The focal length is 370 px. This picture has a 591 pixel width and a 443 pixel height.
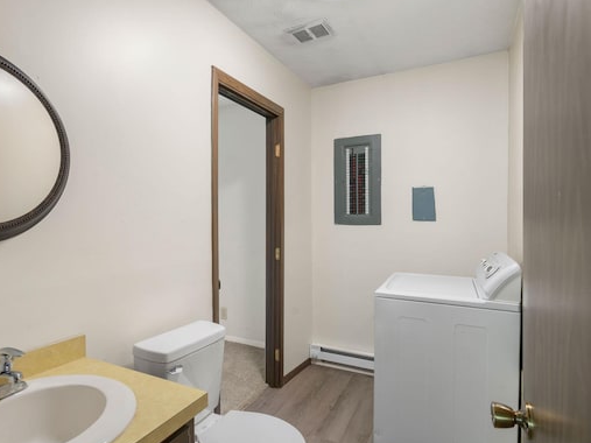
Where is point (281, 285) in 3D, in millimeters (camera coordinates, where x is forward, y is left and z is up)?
(2747, 110, -466)

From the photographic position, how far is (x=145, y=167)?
5.12 feet

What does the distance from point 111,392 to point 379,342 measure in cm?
145

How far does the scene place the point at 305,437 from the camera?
2.17m

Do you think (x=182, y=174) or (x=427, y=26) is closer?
(x=182, y=174)

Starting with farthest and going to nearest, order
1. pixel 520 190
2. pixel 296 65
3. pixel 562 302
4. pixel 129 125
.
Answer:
pixel 296 65 → pixel 520 190 → pixel 129 125 → pixel 562 302

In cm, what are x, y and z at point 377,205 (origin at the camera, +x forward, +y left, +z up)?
(303, -64, 13)

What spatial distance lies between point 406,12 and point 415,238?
5.07 ft

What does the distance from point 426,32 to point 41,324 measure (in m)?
2.51

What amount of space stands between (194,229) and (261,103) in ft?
3.47

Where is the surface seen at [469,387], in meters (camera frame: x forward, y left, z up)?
(1.90, -0.84, -0.81)

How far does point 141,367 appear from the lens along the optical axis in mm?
1399

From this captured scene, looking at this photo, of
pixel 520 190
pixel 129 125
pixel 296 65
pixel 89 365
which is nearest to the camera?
pixel 89 365

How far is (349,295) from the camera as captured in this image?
3143 mm

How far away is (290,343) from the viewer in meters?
2.91

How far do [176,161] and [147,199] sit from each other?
26 cm

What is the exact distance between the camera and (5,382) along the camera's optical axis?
971mm

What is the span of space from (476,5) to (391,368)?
2.00 meters

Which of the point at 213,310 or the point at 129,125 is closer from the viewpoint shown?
the point at 129,125

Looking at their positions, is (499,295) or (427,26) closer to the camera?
(499,295)

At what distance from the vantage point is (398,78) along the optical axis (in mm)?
2963

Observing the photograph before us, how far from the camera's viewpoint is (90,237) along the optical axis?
133 cm

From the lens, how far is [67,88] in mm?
1245
